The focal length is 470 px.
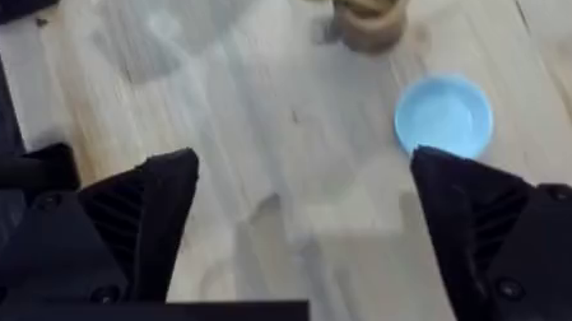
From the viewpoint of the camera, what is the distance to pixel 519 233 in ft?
0.47

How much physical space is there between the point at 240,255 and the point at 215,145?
0.313 ft

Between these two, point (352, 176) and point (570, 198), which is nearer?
point (570, 198)

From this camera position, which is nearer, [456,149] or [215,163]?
[456,149]

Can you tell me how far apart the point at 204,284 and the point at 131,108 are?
0.543 feet

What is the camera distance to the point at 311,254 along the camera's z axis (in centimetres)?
39.3

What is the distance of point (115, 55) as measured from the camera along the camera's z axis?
419 millimetres

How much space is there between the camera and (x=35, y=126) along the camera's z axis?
0.43 metres

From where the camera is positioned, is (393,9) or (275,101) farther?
(275,101)

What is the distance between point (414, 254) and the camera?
0.38 meters

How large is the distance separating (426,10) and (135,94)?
26.4 cm

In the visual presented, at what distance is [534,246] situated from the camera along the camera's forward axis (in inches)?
5.40

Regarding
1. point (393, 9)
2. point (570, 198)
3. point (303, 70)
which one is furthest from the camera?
point (303, 70)

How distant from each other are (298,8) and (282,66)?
0.05 m

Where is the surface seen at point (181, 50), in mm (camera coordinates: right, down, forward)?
(-93, -98, 412)

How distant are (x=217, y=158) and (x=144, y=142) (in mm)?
67

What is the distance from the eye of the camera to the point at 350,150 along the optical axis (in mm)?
391

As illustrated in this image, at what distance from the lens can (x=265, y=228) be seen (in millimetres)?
398

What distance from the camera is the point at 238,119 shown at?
15.91 inches

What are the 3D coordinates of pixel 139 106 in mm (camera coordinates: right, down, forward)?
(-130, -48, 415)

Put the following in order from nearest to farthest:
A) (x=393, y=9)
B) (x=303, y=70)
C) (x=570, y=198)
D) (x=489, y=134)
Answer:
(x=570, y=198) → (x=393, y=9) → (x=489, y=134) → (x=303, y=70)

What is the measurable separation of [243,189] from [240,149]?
34 millimetres

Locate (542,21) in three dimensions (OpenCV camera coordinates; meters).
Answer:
(0.215, -0.117, 0.376)
